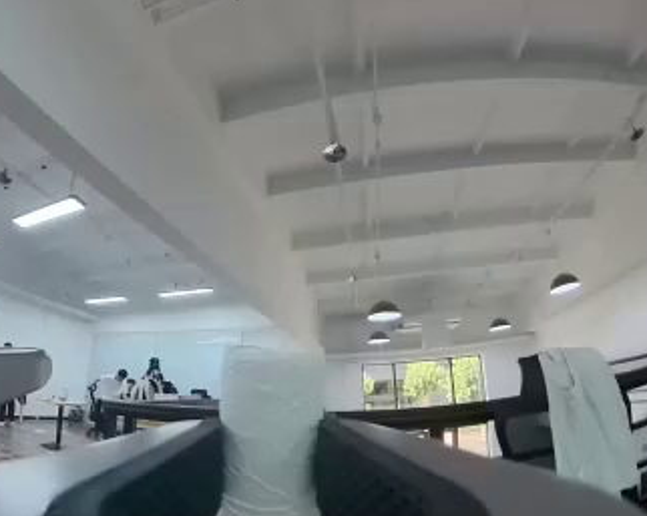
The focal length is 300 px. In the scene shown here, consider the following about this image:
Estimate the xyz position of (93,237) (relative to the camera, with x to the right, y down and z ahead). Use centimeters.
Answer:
(-386.3, -39.2, 423.6)

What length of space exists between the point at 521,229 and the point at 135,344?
24.501 ft

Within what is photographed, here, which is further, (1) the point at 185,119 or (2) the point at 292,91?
(2) the point at 292,91

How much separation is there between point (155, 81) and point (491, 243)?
5502 mm

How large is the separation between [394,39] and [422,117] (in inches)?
39.67

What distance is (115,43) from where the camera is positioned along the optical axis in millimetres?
1309

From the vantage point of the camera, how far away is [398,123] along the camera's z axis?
122.76 inches

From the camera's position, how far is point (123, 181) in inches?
54.86

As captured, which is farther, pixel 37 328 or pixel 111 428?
pixel 37 328

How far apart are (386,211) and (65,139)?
4154 millimetres

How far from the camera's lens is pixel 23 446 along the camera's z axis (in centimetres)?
244.9

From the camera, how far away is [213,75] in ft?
7.619

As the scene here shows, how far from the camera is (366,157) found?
11.761ft

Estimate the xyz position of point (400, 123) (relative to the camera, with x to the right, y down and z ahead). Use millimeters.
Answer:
(844, -1421, 3122)

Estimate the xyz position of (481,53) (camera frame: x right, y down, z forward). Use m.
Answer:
(1.418, -1.765, 2.302)

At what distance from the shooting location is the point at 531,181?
3.981 meters

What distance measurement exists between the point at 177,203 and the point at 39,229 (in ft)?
13.635

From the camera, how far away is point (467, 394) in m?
5.743

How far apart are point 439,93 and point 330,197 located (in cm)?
194.6

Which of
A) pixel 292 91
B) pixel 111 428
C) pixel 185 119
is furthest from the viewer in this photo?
pixel 292 91

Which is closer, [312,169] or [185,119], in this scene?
[185,119]

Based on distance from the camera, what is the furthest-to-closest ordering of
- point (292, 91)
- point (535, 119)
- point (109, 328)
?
1. point (109, 328)
2. point (535, 119)
3. point (292, 91)

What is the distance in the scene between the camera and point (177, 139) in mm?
1980
